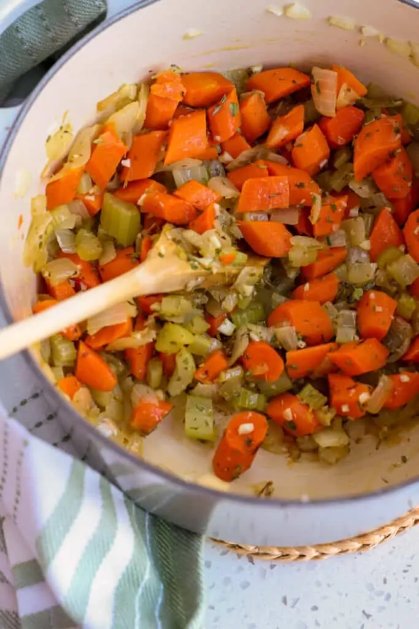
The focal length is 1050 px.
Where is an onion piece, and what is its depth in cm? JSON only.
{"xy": [324, 91], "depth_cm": 42.9}
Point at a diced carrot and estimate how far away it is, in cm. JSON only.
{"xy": [239, 445], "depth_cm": 39.5}
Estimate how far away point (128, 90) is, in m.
0.413
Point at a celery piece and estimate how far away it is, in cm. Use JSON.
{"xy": [120, 219], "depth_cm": 41.7}
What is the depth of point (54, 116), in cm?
39.1
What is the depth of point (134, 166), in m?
0.421
